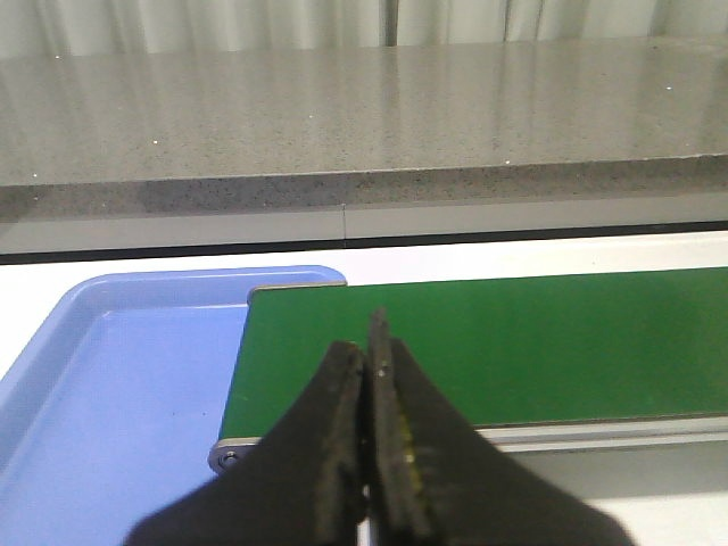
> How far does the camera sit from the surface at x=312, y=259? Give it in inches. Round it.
24
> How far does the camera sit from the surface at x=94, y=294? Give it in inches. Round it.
21
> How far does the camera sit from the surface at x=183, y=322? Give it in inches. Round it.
20
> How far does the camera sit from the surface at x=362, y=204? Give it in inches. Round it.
24
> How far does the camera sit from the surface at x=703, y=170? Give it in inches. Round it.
23
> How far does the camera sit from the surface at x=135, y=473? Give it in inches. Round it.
15
